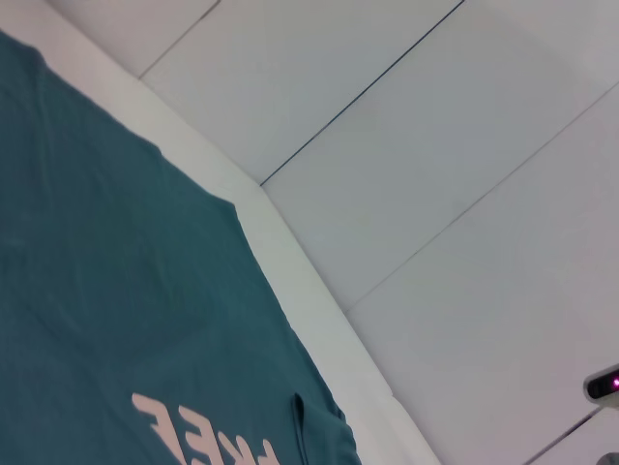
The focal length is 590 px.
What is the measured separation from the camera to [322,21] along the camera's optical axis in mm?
1131

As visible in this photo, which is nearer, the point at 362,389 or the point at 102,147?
the point at 102,147

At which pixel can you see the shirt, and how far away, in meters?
[115, 320], 0.394 meters

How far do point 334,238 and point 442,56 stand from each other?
43.1 cm

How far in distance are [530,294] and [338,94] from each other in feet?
1.902

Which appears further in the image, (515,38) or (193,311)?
(515,38)

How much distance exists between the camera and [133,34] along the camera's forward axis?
98.8cm

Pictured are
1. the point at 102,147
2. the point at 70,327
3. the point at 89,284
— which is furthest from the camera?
the point at 102,147

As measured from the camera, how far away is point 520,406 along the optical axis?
2.932 ft

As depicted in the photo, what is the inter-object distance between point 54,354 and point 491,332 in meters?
0.782

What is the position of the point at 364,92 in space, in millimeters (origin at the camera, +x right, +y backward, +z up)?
(132, -1283, 313)

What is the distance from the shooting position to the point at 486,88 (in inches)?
44.16

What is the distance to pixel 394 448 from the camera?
29.39 inches

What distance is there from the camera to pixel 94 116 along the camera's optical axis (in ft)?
2.187

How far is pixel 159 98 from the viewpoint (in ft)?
3.524

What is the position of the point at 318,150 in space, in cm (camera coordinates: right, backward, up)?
(3.3, -128.9, 18.9)

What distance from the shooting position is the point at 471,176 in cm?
107.5

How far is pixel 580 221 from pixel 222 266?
60.5 centimetres
